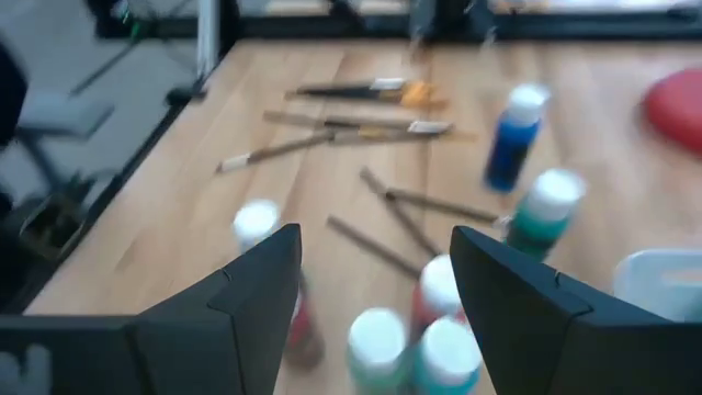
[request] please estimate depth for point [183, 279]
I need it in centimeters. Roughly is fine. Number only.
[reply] 31
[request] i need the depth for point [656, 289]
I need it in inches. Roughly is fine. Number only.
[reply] 8
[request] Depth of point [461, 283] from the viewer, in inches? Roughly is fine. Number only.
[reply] 4
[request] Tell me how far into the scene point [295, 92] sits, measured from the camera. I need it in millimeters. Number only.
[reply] 491
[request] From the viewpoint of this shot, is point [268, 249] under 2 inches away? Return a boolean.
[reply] false
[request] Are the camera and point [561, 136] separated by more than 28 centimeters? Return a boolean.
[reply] true
